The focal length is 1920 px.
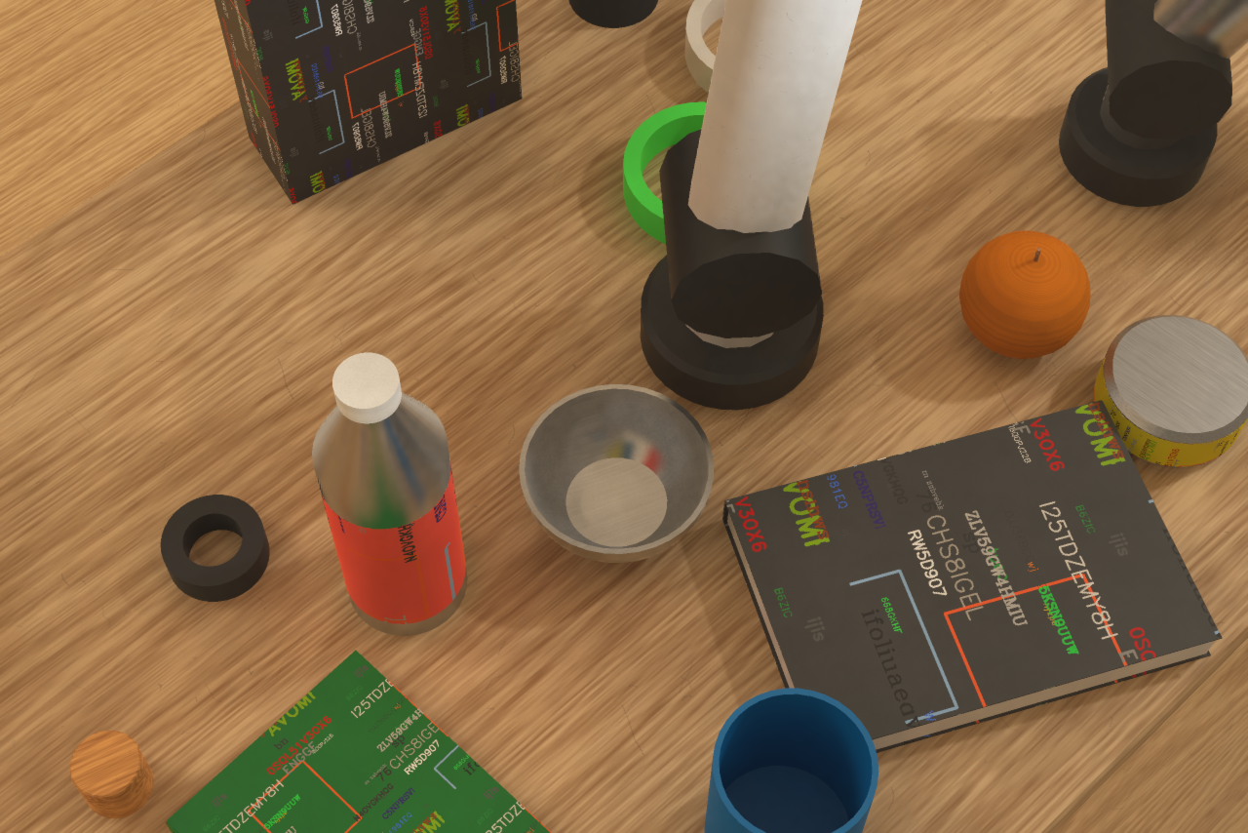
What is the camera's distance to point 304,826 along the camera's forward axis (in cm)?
95.9

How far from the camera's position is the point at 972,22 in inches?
49.36

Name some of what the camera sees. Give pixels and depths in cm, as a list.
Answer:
- can (1175, 390): 106.7 cm
- bowl (616, 472): 107.5 cm

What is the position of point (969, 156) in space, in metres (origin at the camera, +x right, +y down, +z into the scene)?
(0.215, -0.162, 1.197)

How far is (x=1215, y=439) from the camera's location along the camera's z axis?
1.056 metres

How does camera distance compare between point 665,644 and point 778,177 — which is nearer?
point 778,177

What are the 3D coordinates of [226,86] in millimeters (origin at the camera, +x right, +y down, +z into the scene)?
(-425, -353, 2060)

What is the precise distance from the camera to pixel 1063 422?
1.070 m

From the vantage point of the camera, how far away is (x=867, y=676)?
991mm

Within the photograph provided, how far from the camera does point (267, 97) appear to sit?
108.9 cm

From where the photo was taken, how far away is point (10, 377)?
1.110m

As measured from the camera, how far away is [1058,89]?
4.019ft

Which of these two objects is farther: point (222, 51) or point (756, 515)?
point (222, 51)

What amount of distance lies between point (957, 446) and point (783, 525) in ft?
0.361

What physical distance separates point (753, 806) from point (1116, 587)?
227mm

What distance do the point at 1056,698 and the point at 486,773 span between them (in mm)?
300

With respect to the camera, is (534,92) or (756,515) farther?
(534,92)

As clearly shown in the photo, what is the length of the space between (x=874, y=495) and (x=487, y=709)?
0.783 ft
